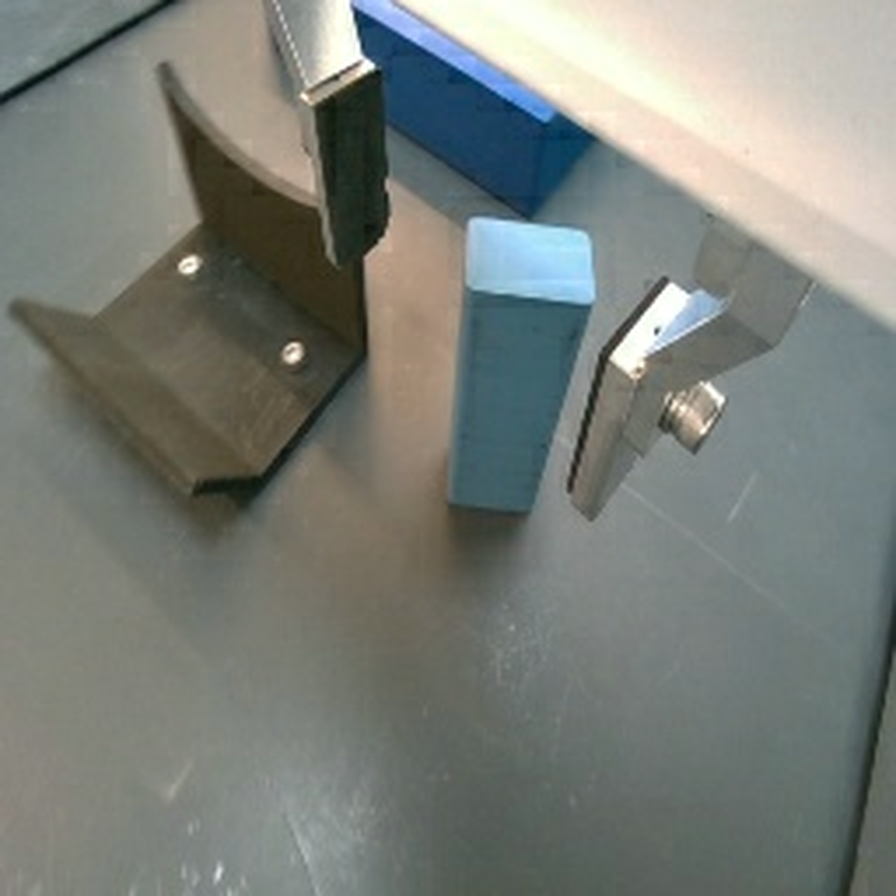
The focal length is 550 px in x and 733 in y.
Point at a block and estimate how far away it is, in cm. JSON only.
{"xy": [530, 292], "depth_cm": 16.7}
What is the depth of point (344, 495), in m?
0.25
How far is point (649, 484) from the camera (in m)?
0.26
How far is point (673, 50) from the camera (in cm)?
6.4
